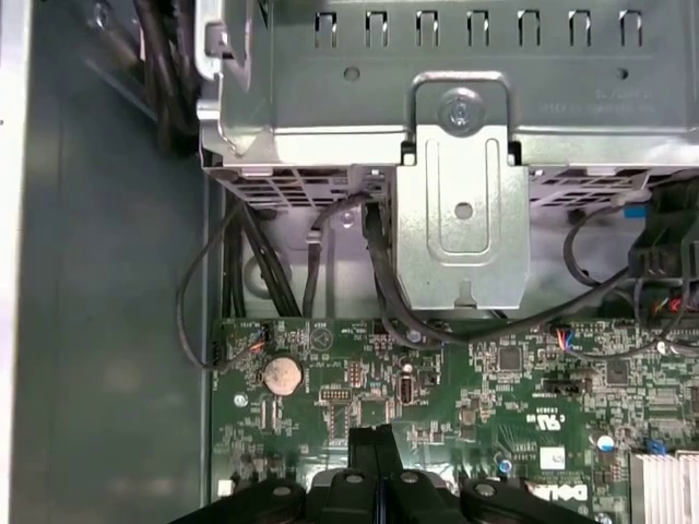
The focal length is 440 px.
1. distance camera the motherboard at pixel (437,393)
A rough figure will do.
About 23 cm
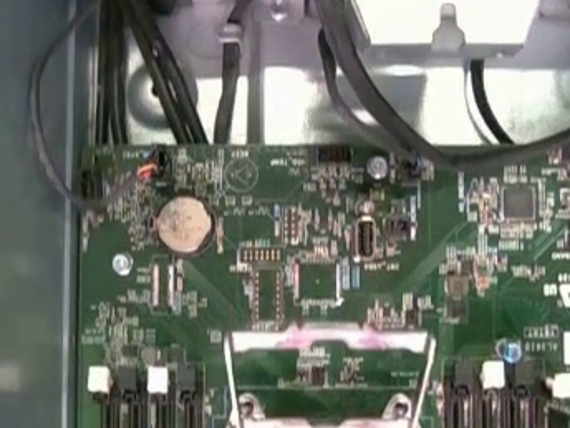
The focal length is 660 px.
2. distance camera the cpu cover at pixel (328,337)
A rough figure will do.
About 24 cm
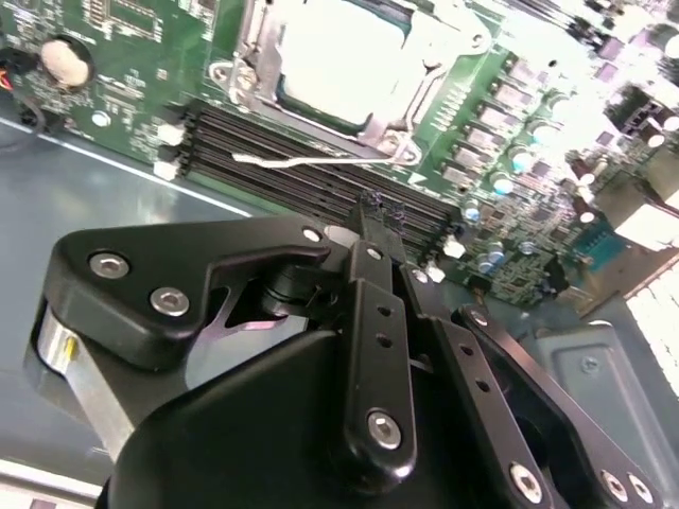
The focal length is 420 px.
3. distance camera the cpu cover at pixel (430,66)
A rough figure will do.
About 17 cm
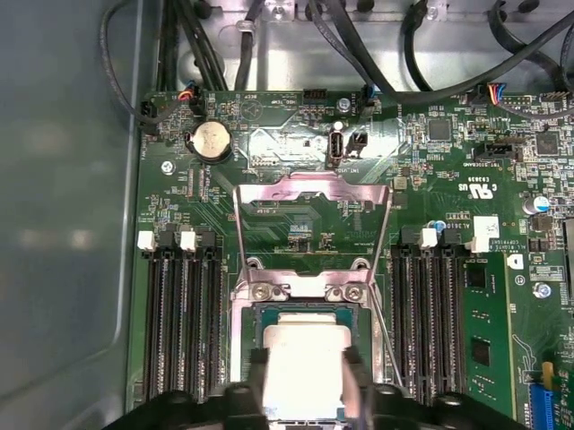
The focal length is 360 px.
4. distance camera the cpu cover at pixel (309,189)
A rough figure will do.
About 18 cm
